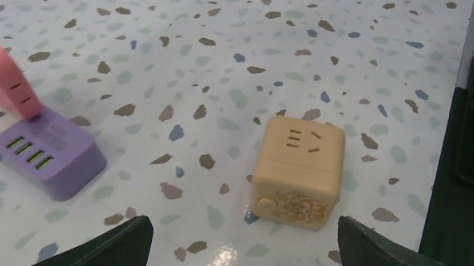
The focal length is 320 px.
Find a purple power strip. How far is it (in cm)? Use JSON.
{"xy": [54, 153], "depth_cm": 23.2}
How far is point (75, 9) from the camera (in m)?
0.385
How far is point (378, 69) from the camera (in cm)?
35.5
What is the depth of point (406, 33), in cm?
39.7
